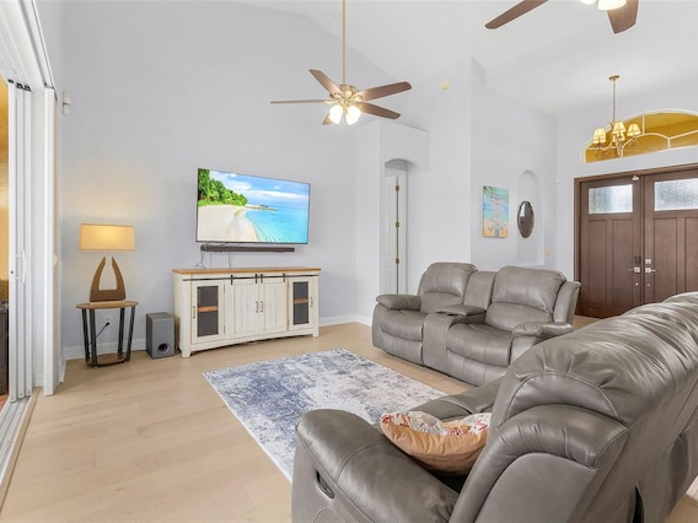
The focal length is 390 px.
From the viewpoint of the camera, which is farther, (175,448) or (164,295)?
(164,295)

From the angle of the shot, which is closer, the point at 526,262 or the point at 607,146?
the point at 607,146

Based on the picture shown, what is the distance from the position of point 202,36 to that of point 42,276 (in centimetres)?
339

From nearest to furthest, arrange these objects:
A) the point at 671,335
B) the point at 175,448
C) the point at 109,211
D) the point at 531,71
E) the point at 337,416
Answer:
the point at 671,335 → the point at 337,416 → the point at 175,448 → the point at 109,211 → the point at 531,71

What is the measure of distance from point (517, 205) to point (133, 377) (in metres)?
5.86

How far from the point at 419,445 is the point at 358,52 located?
6.37 meters

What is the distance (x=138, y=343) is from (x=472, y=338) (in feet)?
11.8

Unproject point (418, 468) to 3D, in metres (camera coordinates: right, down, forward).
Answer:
(0.19, 0.57, 1.07)

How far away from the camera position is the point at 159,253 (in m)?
4.55

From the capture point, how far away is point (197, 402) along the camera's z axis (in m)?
2.98

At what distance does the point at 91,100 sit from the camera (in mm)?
4153

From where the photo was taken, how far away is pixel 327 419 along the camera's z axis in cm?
132

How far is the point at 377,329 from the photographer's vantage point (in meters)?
4.31

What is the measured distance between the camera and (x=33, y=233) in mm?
2997

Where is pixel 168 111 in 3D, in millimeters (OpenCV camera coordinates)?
(-2078, -1740, 4591)

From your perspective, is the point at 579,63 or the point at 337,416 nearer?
the point at 337,416

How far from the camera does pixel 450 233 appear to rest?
5830mm

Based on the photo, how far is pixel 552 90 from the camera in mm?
5818

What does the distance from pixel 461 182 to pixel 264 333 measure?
3.45 m

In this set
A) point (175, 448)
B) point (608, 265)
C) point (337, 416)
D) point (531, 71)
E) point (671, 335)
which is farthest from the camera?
point (608, 265)

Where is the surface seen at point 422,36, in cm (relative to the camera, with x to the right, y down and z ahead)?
(104, -318, 551)

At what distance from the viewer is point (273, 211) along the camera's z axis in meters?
5.13

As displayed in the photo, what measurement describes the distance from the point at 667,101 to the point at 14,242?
786 centimetres
